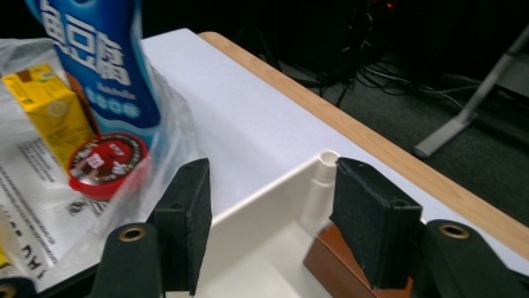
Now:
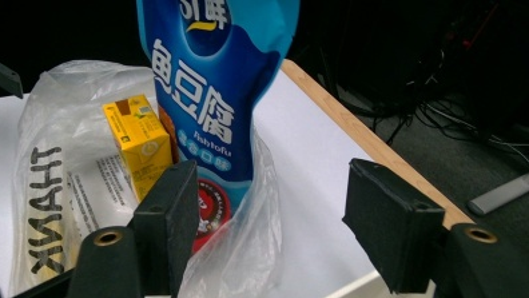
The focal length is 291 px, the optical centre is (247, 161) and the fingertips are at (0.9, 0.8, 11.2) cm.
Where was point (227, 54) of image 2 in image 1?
out of view
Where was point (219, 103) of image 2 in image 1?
[107, 44]
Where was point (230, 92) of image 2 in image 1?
[112, 29]
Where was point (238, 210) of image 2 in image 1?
[152, 148]
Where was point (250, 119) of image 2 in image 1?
[137, 52]
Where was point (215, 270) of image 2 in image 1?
[137, 205]
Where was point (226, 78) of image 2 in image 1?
[106, 16]
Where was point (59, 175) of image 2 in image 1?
out of view
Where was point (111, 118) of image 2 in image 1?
[11, 86]
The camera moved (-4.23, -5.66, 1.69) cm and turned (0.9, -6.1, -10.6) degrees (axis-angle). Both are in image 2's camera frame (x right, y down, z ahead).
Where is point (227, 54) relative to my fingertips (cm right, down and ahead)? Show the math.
Match in image 1: out of view, so can't triangulate
Depth ≈ 19.1 cm
Right of the camera = (x − centre x) × depth ÷ focal length = (227 − 247) × 19.1 ÷ 291 = -1.3 cm
Down from the camera = (y − centre y) × depth ÷ focal length = (54 − 161) × 19.1 ÷ 291 = -7.0 cm
Offset = (right, down, depth) − fingertips = (-1.3, -7.0, 19.1) − (0.9, 0.8, 11.2) = (-2.2, -7.8, 7.9) cm
Between the fingers? no
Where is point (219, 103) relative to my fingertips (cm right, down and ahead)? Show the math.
Match in image 1: (107, 44)
Lens distortion: small
Without the rotation = (107, 44) rotated by (-0.9, 6.1, 10.6) degrees = (166, 34)
Disparity in y = 34 − 103 = -69 px
Pixels from centre = 34 − 161 = -127 px
Depth = (focal length × move down − pixels from centre × move ahead) ÷ disparity = (291 × (-5.66) − (-127) × 1.69) ÷ (-69) = (-1647.06 − (-214.63)) ÷ (-69) = -1432.43 ÷ (-69) = 20.8 cm
Right of the camera = (x − centre x) × depth ÷ focal length = (219 − 247) × 20.8 ÷ 291 = -2.0 cm
Down from the camera = (y − centre y) × depth ÷ focal length = (103 − 161) × 20.8 ÷ 291 = -4.1 cm
Offset = (right, down, depth) − fingertips = (-2.0, -4.1, 20.8) − (0.9, 0.8, 11.2) = (-2.9, -4.9, 9.6) cm
Between the fingers? no
